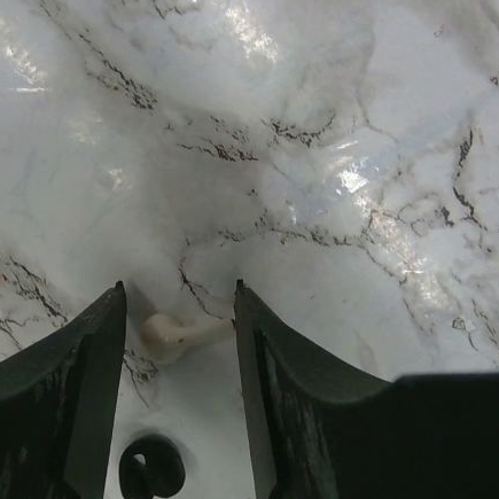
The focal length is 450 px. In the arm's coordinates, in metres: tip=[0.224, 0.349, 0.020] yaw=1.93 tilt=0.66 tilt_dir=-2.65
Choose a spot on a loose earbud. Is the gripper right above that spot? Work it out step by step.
Loose earbud: at (169, 330)
Where the gripper would land: (182, 291)
Offset right in the picture ~ -0.005 m
Offset up in the picture ~ -0.015 m
Picture right, in the arm's axes = (cos(yaw), sin(yaw)) = (cos(1.93), sin(1.93)) = (-0.352, 0.936)
Picture up, in the arm's axes = (-sin(yaw), cos(yaw)) = (-0.936, -0.352)
Move = offset right * picture right + offset up * picture up = -0.005 * (-0.352, 0.936) + (-0.015) * (-0.936, -0.352) = (0.016, 0.001) m
Target = tip + move = (0.224, 0.349) + (0.016, 0.001) = (0.240, 0.350) m
Distance to move = sqrt(0.016**2 + 0.001**2) = 0.016 m
Lined up (within 0.02 m)? 0.016 < 0.02, so yes
